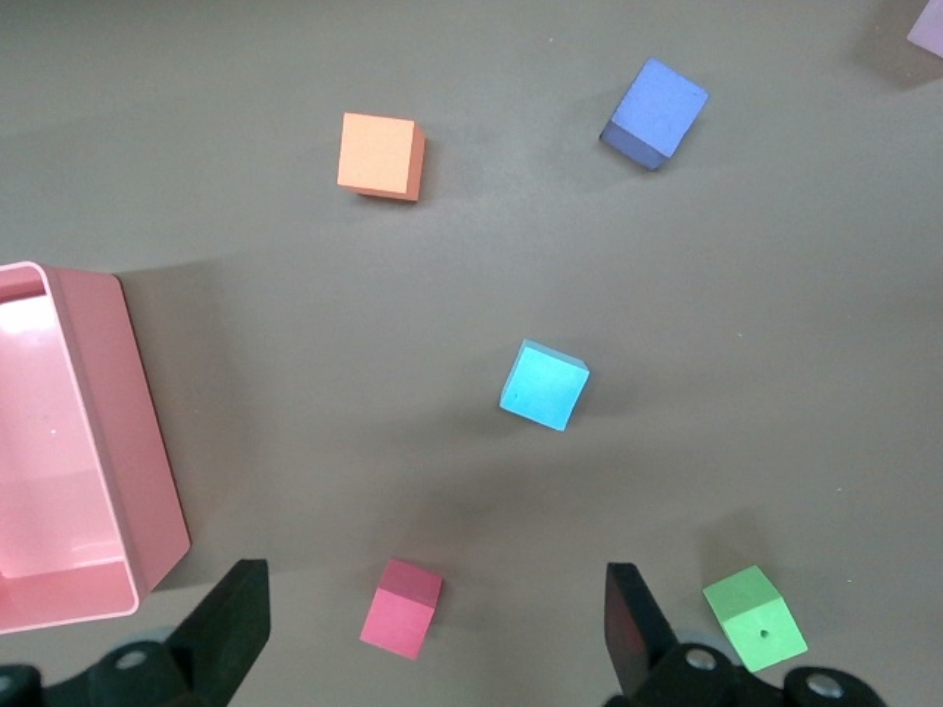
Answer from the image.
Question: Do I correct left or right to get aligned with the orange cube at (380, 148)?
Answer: Left

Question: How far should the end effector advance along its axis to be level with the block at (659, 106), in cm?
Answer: Approx. 32.0 cm

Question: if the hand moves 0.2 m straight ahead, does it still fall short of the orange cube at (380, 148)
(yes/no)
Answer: Yes

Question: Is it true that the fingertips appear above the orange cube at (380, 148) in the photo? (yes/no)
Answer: No

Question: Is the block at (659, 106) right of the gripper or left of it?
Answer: Right

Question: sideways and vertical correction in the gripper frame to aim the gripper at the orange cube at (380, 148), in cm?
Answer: 7.0 cm to the left, 21.2 cm up

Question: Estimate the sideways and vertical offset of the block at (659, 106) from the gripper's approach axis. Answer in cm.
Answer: 15.9 cm to the right, 24.1 cm up

